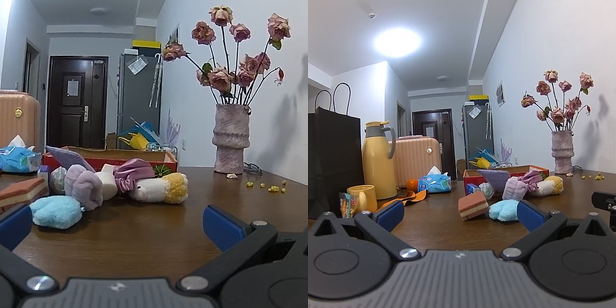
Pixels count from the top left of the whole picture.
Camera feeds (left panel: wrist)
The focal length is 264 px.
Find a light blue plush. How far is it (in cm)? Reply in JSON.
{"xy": [56, 211], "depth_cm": 36.7}
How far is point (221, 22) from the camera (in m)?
0.712
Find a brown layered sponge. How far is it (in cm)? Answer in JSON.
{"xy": [21, 194], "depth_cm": 40.3}
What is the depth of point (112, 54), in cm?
499.1
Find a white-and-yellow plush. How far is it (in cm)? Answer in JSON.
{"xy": [162, 188], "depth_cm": 50.7}
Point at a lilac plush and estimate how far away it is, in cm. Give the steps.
Location: (85, 186)
Endpoints: (65, 173), (103, 200)
Apparent span = √((103 - 65)² + (200 - 173)²) = 47 px
True span ≈ 7.9 cm
Distance from the camera = focal length · true span / apparent span = 264 · 7.9 / 47 = 44.4 cm
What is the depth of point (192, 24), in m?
1.978
